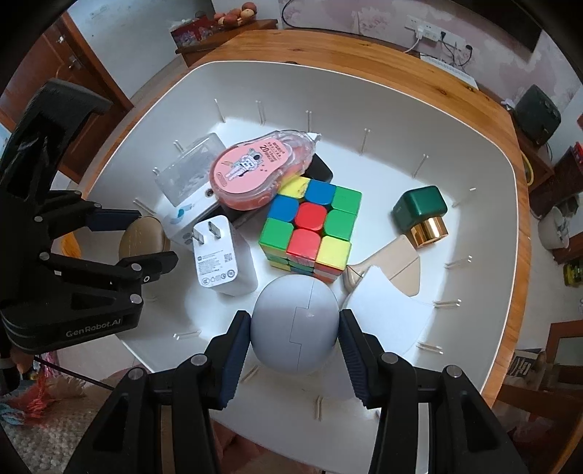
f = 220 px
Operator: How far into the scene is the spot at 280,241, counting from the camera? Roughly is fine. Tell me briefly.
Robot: It's about 13 cm away.
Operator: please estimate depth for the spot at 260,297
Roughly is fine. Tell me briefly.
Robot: About 11 cm from the camera.
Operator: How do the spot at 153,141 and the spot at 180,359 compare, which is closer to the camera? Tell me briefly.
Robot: Should be the spot at 180,359.
